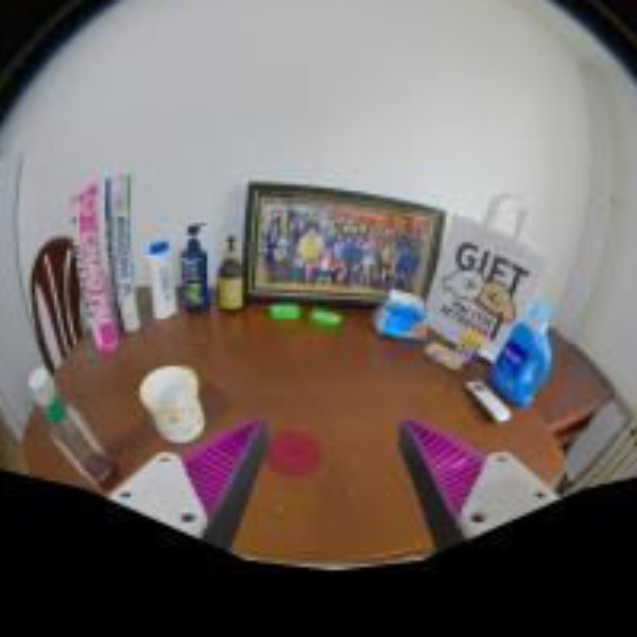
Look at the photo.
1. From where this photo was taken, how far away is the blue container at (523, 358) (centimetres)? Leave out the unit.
49
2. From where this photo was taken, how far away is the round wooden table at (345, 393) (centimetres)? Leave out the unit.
53
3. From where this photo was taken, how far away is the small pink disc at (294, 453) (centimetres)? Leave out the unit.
39
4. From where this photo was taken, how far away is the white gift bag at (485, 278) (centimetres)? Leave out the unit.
63
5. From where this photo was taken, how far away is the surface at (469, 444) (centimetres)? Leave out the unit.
43
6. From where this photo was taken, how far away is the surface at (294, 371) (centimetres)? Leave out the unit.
57
